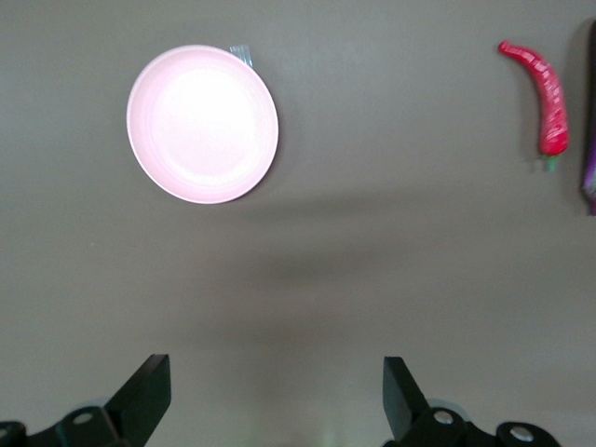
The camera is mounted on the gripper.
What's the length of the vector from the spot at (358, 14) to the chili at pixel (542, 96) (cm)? 25.3 cm.
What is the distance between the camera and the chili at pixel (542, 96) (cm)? 45.2 cm.
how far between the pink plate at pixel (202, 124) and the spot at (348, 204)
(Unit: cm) 22.6 cm.
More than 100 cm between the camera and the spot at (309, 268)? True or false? False.
